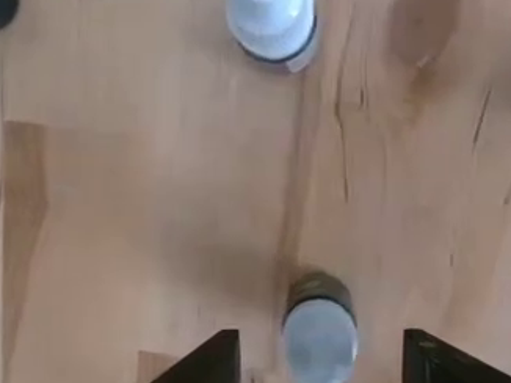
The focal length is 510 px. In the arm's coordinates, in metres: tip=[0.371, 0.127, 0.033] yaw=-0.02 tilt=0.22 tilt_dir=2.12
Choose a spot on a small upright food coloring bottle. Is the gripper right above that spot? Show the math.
Small upright food coloring bottle: pixel (318, 327)
Spot straight below the gripper: (327, 346)
Error right in the picture ≈ -0.002 m
Error up in the picture ≈ 0.003 m
Picture right, in the arm's axes = (cos(yaw), sin(yaw)) = (cos(-0.02), sin(-0.02)) = (1.000, -0.020)
Picture up, in the arm's axes = (-sin(yaw), cos(yaw)) = (0.020, 1.000)
Move = error right × picture right + error up × picture up = -0.002 × (1.000, -0.020) + 0.003 × (0.020, 1.000) = (-0.002, 0.003) m
New position = tip + move = (0.371, 0.127) + (-0.002, 0.003) = (0.369, 0.130) m
Length of the move = √((-0.002)² + 0.003²) = 0.004 m
Lined up (within 0.02 m)? 0.004 < 0.02, so yes
